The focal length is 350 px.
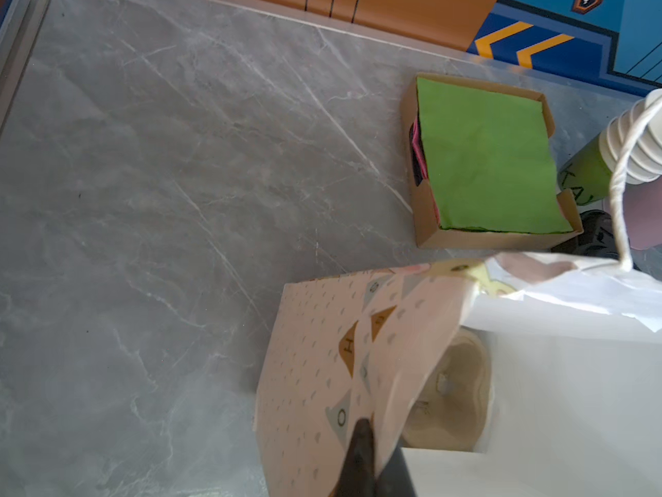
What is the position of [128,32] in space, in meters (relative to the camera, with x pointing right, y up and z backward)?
(-0.236, 0.243, -0.444)

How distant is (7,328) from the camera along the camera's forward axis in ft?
1.101

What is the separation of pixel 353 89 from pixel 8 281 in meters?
0.412

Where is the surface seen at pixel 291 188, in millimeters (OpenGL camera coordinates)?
(-43, 66, -416)

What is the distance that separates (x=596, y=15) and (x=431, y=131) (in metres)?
0.366

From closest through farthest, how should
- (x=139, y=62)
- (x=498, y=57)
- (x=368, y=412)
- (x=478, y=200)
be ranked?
(x=368, y=412) → (x=478, y=200) → (x=139, y=62) → (x=498, y=57)

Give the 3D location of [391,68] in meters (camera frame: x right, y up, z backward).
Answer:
(0.092, 0.251, -0.501)

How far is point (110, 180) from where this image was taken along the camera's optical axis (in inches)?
15.26

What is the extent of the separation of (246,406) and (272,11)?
473 mm

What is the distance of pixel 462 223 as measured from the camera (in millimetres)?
376

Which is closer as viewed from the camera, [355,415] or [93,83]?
[355,415]

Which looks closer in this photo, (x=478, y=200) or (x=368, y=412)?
(x=368, y=412)

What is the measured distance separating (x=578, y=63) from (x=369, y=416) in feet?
2.440

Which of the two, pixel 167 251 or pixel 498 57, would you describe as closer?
pixel 167 251

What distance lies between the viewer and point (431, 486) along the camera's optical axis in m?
0.231

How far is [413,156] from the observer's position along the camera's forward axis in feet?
1.388

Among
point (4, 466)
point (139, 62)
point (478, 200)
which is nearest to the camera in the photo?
point (4, 466)

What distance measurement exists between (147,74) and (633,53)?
77.0cm

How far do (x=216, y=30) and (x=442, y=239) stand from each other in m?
0.382

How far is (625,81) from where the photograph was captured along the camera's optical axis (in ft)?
1.951

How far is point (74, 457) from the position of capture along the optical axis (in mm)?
315

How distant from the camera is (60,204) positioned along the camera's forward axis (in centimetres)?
37.3

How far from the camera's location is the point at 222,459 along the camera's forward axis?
12.89 inches
